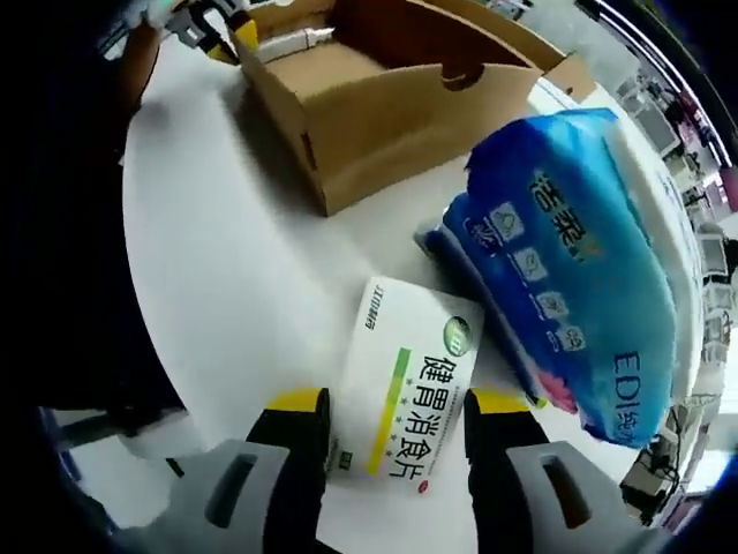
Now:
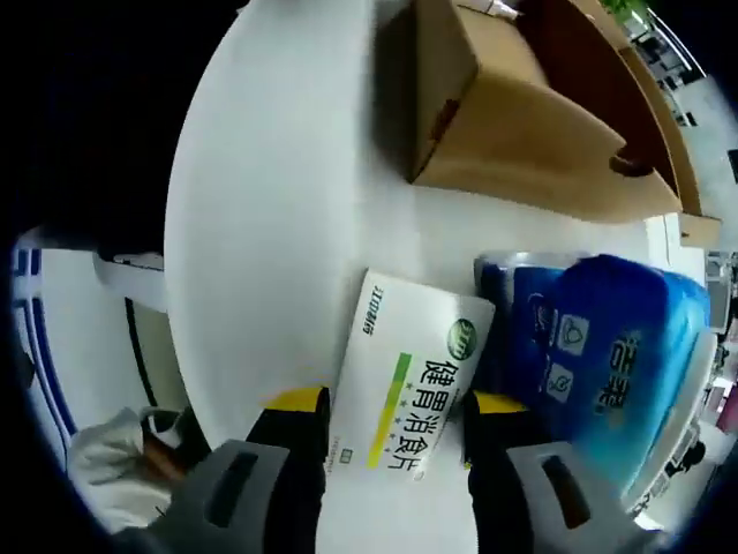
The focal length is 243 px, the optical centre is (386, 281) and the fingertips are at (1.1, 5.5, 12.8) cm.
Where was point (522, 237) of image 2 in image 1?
[445, 194]
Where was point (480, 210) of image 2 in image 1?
[395, 199]
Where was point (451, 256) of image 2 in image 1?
[397, 252]
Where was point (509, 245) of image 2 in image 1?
[436, 208]
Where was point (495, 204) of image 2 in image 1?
[408, 185]
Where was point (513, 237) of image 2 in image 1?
[437, 200]
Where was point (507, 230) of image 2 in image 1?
[426, 198]
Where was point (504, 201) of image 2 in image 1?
[413, 177]
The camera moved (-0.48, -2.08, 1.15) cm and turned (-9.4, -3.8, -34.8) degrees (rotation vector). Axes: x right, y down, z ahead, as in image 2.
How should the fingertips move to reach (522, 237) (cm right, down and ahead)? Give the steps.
Same point in image 1: (445, 194)
Lens distortion: too large to triangulate
Depth by eye ≈ 13.6 cm
Right of the camera ≈ 8.7 cm
Down from the camera ≈ -2.9 cm
From the fingertips = (right, down, depth) − fingertips = (8.7, -2.9, 13.6) − (1.1, 5.5, 12.8) = (7.6, -8.4, 0.8) cm
Between the fingers? no
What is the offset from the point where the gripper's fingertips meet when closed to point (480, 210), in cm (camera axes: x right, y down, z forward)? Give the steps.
Same point in image 1: (395, 199)
Lens distortion: too large to triangulate
Depth by eye ≈ 13.3 cm
Right of the camera ≈ 5.6 cm
Down from the camera ≈ -4.3 cm
From the fingertips = (right, down, depth) − fingertips = (5.6, -4.3, 13.3) − (1.1, 5.5, 12.8) = (4.5, -9.8, 0.5) cm
Between the fingers? no
